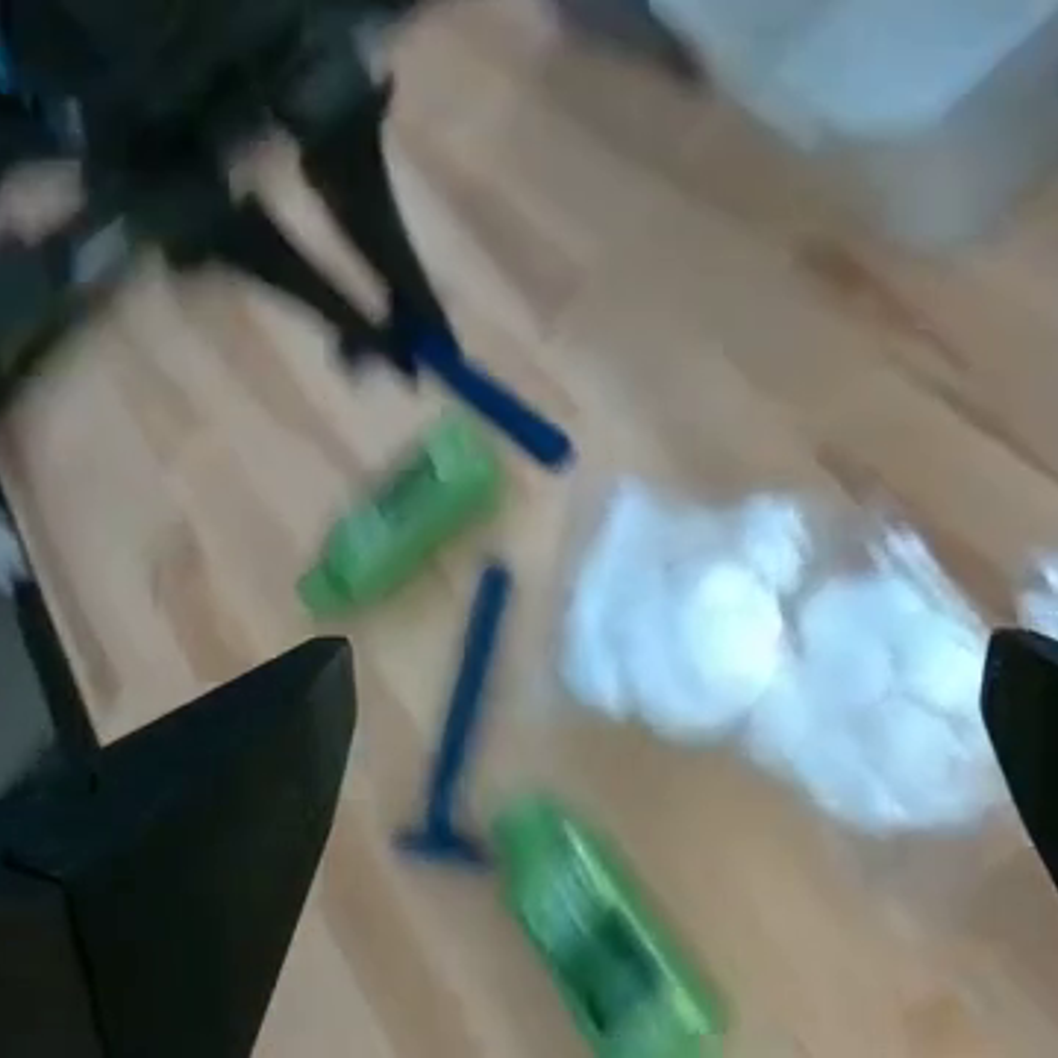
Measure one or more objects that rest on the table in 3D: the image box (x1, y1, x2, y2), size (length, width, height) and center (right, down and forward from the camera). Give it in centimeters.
1. clear plastic bag: [558, 479, 1002, 835]; [15.1, 9.5, 2.9]; [7.7, 3.3, 30.5] cm

